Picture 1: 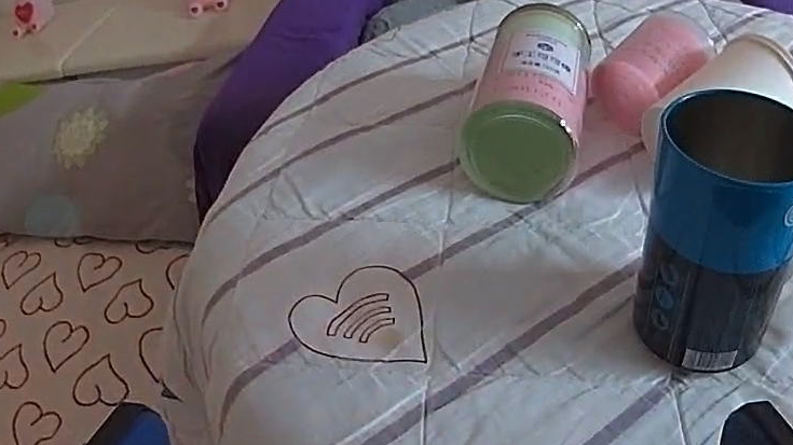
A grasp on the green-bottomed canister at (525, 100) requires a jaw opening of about 6 centimetres.
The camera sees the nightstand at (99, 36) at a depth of 128 centimetres.
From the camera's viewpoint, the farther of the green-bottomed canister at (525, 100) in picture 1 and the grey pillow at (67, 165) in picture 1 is the grey pillow.
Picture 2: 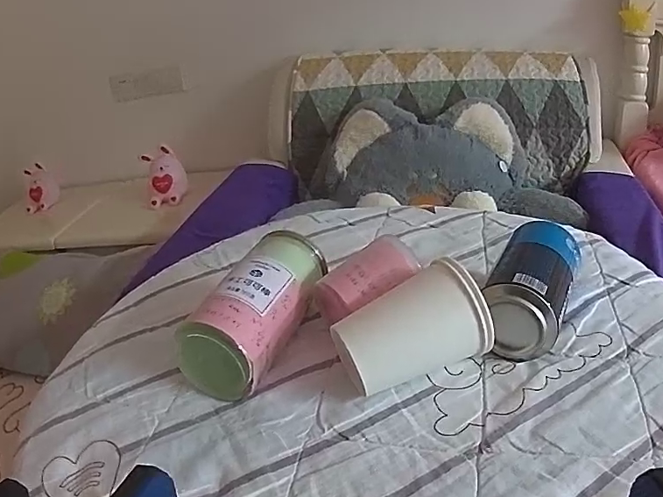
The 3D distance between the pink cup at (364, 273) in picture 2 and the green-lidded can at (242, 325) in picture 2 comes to 10 centimetres.
